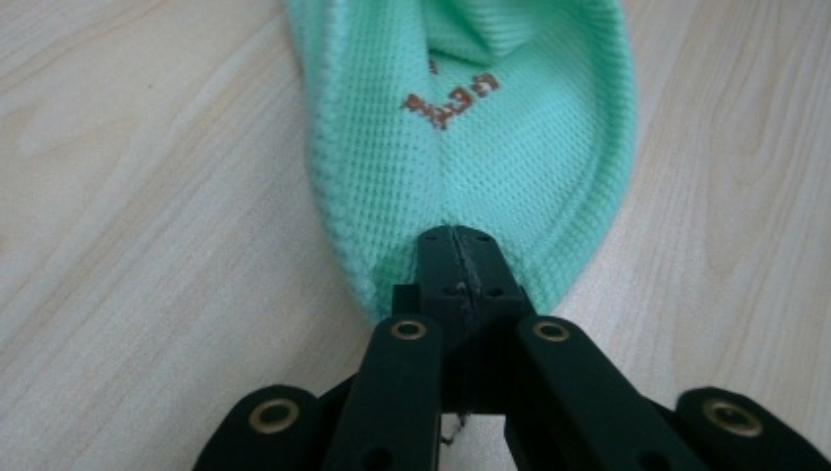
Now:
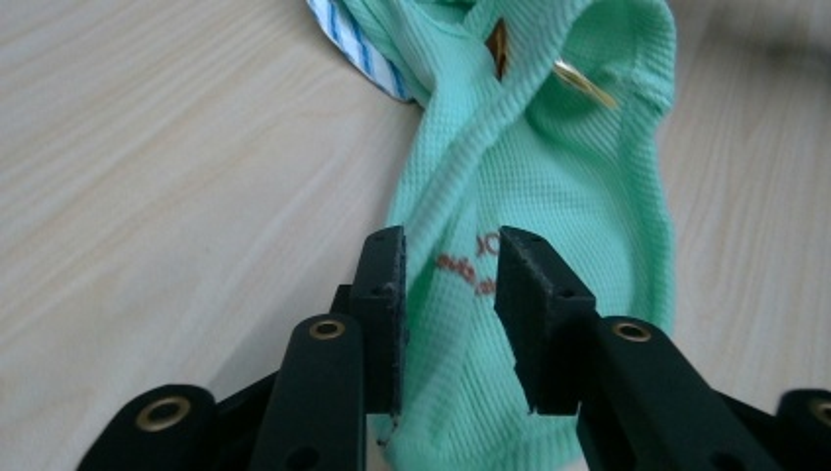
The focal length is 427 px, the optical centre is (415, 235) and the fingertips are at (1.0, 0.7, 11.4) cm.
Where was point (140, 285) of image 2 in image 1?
[65, 122]
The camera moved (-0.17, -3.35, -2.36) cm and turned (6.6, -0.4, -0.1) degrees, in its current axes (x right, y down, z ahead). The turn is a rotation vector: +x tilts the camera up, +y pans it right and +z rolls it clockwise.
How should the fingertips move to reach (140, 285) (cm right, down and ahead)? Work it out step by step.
Match in image 1: (65, 122)
Lens distortion: small
Corrected for the turn = (65, 122) rotated by (-6.6, 0.4, 0.1) degrees = (78, 173)
Shift in y = 173 − 285 = -112 px
Pixels from centre = 173 − 235 = -62 px
Depth = (focal length × move down − pixels from centre × move ahead) ÷ shift = (427 × (-3.35) − (-62) × (-2.36)) ÷ (-112) = (-1430.45 − 146.32) ÷ (-112) = -1576.77 ÷ (-112) = 14.1 cm
Right of the camera = (x − centre x) × depth ÷ focal length = (140 − 415) × 14.1 ÷ 427 = -9.1 cm
Down from the camera = (y − centre y) × depth ÷ focal length = (285 − 235) × 14.1 ÷ 427 = 1.7 cm
Offset = (right, down, depth) − fingertips = (-9.1, 1.7, 14.1) − (1.0, 0.7, 11.4) = (-10.1, 1.0, 2.7) cm
Would the fingertips close on that exact spot? no
